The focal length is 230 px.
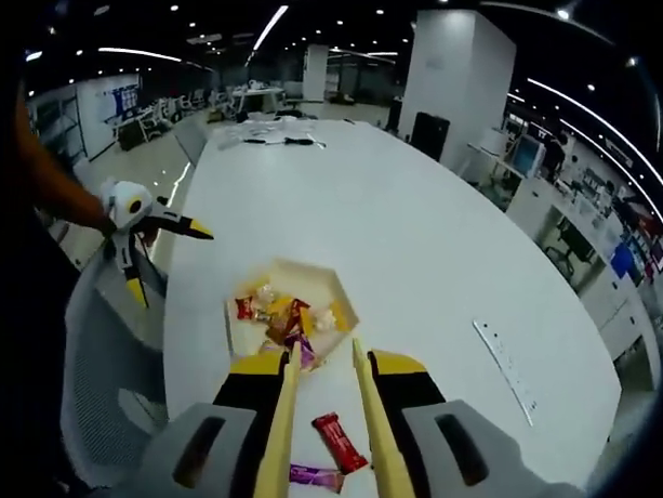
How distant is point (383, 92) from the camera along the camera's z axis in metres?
5.031

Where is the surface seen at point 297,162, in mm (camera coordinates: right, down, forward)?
(-132, -341, 855)

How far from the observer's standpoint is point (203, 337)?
32.2 cm

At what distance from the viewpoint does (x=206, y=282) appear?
1.326 feet

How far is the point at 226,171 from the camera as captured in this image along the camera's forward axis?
0.762 metres

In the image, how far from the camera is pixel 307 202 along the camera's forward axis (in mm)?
639

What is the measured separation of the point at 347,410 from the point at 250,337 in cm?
19.0

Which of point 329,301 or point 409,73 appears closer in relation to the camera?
point 329,301

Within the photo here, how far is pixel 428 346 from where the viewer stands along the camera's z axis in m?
0.353

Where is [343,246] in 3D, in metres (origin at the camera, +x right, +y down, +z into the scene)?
(0.027, -0.006, 0.523)

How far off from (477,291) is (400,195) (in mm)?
416

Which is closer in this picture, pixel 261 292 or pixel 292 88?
pixel 261 292

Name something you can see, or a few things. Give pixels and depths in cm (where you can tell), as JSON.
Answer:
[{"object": "purple candy", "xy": [316, 477]}, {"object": "mesh chair", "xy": [107, 355]}, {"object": "red candy", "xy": [340, 442], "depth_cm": 22.1}]

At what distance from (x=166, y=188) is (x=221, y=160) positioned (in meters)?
2.245

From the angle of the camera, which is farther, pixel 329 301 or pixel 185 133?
pixel 185 133

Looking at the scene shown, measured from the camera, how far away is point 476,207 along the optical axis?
0.775m

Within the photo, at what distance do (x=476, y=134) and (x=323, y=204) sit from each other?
271.3cm

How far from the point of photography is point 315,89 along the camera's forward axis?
5.050m
